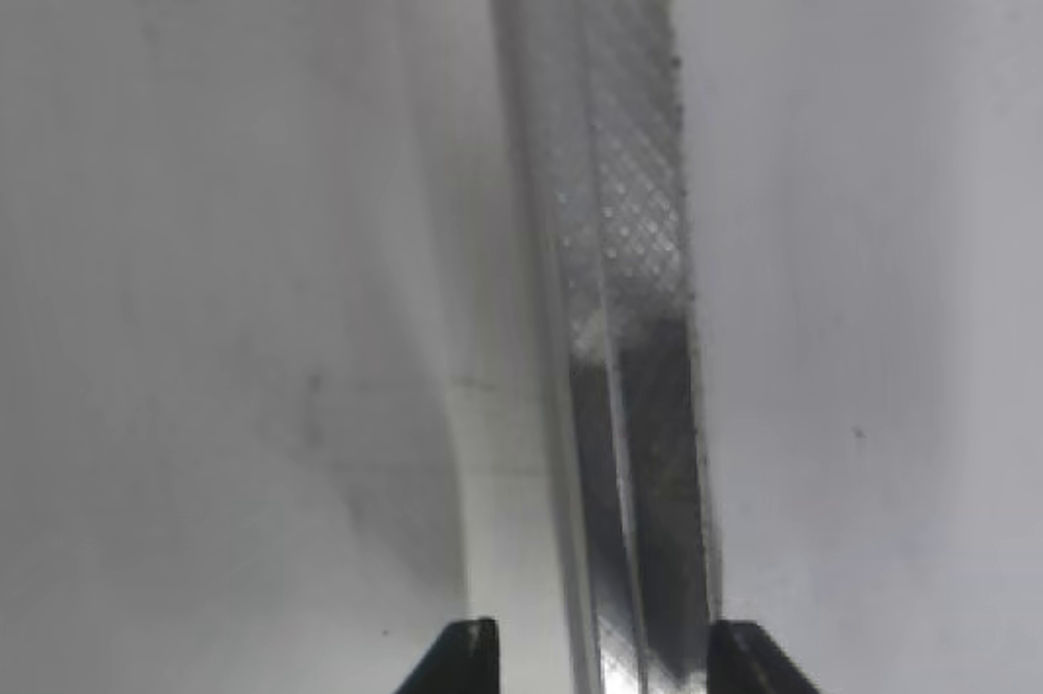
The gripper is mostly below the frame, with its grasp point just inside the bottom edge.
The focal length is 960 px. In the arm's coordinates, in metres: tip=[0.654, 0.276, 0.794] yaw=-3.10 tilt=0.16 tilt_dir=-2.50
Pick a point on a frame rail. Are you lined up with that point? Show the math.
Frame rail: pixel (629, 294)
Spot straight below the gripper: (572, 634)
Error right in the picture ≈ 0.007 m
Error up in the picture ≈ 0.048 m
Picture right, in the arm's axes = (cos(yaw), sin(yaw)) = (cos(-3.10), sin(-3.10)) = (-0.999, -0.042)
Picture up, in the arm's axes = (-sin(yaw), cos(yaw)) = (0.042, -0.999)
Move = error right × picture right + error up × picture up = 0.007 × (-0.999, -0.042) + 0.048 × (0.042, -0.999) = (-0.005, -0.048) m
New position = tip + move = (0.654, 0.276) + (-0.005, -0.048) = (0.649, 0.228) m
Distance to move = √((-0.005)² + (-0.048)²) = 0.048 m
Lined up (within 0.02 m)? 0.048 ≥ 0.02, so no
